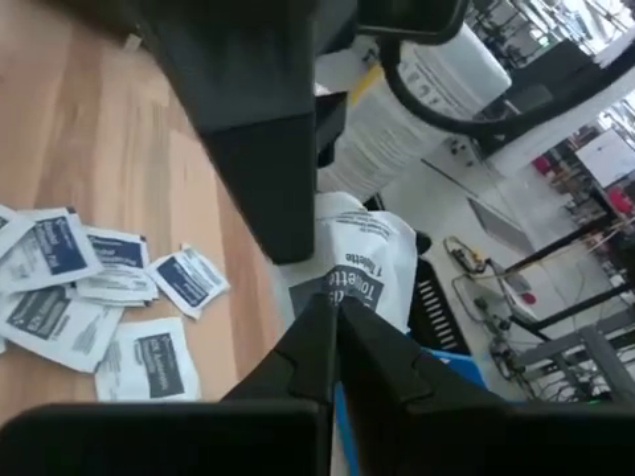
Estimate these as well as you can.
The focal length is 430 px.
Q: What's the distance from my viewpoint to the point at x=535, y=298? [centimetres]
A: 347.7cm
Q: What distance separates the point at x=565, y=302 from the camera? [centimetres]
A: 372.0cm
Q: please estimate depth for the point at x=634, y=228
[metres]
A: 2.732m
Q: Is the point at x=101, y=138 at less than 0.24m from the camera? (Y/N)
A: N
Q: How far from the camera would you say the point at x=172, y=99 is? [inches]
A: 15.5in
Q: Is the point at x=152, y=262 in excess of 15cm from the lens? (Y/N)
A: Y
